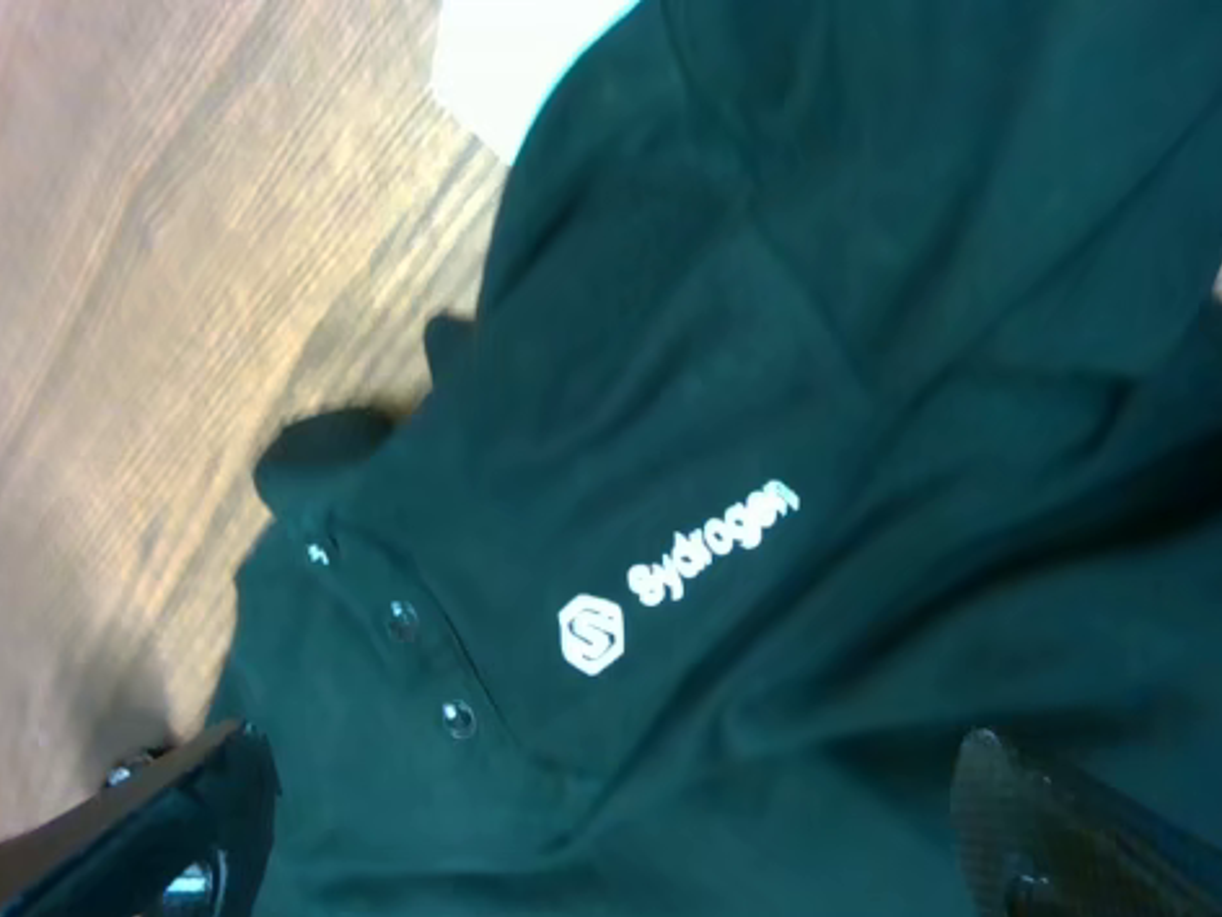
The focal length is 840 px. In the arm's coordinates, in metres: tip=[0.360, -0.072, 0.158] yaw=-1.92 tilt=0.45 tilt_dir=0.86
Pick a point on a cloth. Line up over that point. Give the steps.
Cloth: pixel (858, 477)
Spot straight below the gripper: (839, 461)
Offset right in the image: about 0.004 m
Offset up in the image: about -0.006 m
Image right, in the arm's axes = (cos(yaw), sin(yaw)) = (cos(-1.92), sin(-1.92)) = (-0.342, -0.940)
Image up, in the arm's axes = (-sin(yaw), cos(yaw)) = (0.940, -0.342)
Move = offset right * image right + offset up * image up = 0.004 * (-0.342, -0.940) + (-0.006) * (0.940, -0.342) = (-0.007, -0.002) m
New position = tip + move = (0.360, -0.072) + (-0.007, -0.002) = (0.353, -0.074) m
Length of the move = sqrt((-0.007)^2 + (-0.002)^2) = 0.007 m
Lined up before moving (within 0.02 m)? 0.007 < 0.02, so yes
